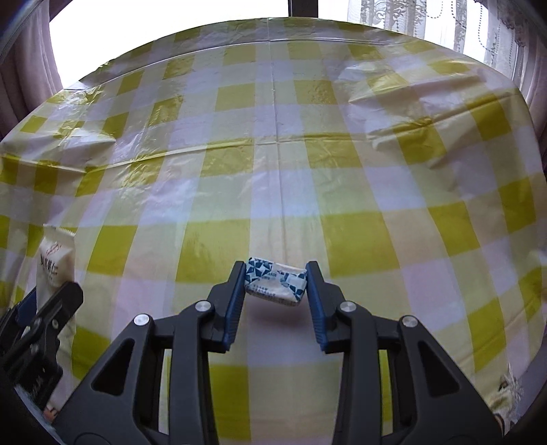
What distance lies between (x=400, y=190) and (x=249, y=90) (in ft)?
0.765

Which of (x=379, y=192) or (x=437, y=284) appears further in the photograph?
(x=379, y=192)

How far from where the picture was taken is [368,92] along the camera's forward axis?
0.240 m

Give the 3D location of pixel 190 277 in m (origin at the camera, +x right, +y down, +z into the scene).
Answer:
(-0.063, 0.047, 0.139)

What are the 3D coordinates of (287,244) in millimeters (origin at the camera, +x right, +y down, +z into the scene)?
(7, 23, 154)

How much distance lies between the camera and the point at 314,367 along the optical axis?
0.327 ft

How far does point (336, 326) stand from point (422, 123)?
247 mm

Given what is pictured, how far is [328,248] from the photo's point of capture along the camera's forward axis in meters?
0.151

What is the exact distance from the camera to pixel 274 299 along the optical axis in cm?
10.9

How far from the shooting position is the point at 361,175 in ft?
0.635

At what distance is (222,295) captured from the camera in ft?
0.289

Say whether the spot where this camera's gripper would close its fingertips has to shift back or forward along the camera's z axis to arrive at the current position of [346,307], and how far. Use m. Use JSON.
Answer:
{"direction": "back", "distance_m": 0.052}

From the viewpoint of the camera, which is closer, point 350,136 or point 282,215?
point 282,215

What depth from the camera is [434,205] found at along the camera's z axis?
16.7 cm

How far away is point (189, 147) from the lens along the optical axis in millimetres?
230

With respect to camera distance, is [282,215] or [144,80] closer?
[282,215]

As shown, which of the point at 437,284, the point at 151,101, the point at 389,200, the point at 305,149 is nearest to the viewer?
the point at 437,284

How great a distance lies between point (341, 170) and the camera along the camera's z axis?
7.84 inches

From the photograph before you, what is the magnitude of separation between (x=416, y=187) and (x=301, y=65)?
25.0cm

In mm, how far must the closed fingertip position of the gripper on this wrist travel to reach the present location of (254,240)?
37

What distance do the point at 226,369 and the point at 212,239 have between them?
98 mm

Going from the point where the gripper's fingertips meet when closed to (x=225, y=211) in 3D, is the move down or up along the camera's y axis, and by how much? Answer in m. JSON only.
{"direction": "up", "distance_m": 0.038}

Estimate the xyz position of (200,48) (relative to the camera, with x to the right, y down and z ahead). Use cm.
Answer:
(-14.4, -30.9, 28.6)

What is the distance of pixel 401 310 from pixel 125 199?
0.922ft

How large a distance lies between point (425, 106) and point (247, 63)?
272 millimetres

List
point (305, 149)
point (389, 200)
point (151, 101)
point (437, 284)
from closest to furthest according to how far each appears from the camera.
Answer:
1. point (437, 284)
2. point (389, 200)
3. point (305, 149)
4. point (151, 101)

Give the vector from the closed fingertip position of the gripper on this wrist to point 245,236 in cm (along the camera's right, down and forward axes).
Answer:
(-2.6, -1.9, 3.1)
